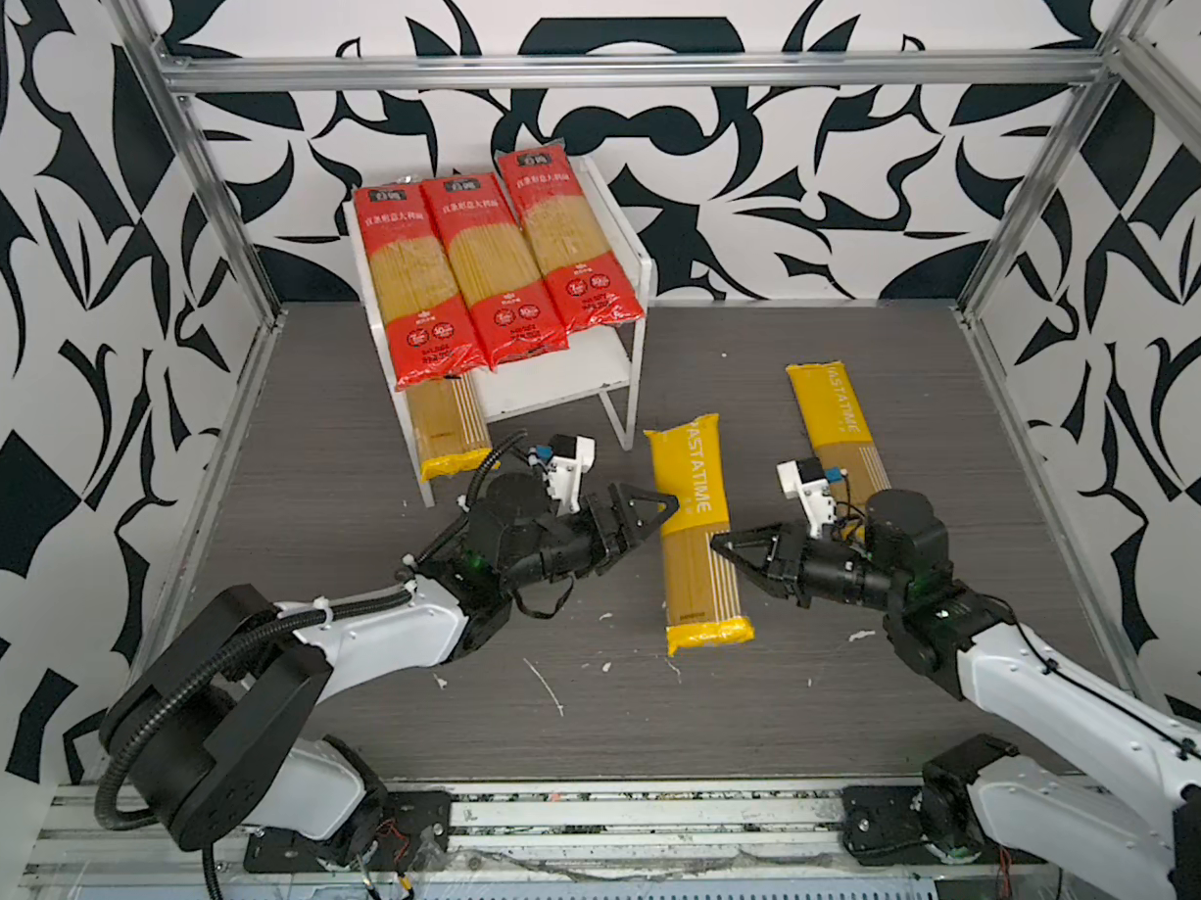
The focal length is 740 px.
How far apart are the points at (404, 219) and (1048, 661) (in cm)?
72.1
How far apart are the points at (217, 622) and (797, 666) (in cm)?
64.6
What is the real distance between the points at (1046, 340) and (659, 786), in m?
0.844
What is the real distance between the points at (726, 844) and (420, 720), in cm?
35.1
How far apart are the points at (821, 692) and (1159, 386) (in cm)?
54.3
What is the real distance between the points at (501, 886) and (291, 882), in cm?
20.5
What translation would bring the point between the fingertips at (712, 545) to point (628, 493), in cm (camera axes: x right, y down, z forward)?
-9.2, -6.3, -4.4
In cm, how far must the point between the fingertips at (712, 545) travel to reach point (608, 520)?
13.2
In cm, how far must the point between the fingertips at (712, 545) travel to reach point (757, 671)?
18.8
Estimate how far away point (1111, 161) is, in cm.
102.3
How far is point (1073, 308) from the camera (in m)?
1.042
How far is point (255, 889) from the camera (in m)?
0.731
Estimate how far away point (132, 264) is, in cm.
92.9
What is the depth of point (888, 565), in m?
0.668
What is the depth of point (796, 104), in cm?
102.5
